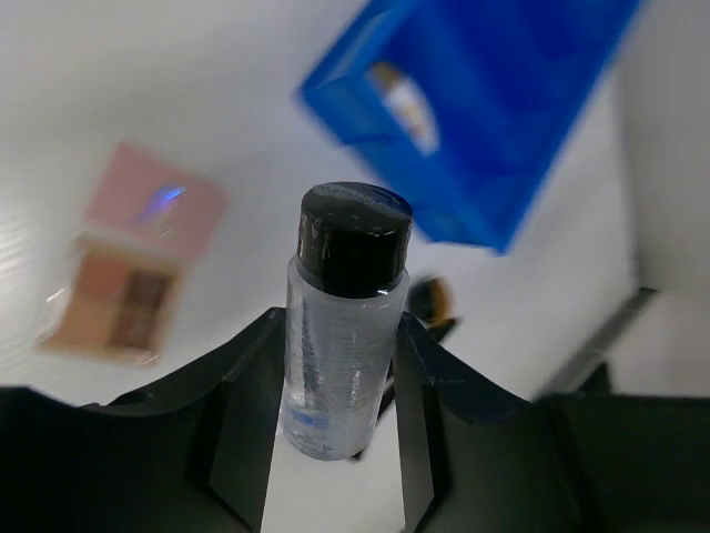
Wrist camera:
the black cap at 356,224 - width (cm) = 2.8
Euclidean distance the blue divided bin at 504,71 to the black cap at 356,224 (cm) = 37.7
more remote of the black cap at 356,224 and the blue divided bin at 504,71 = blue divided bin
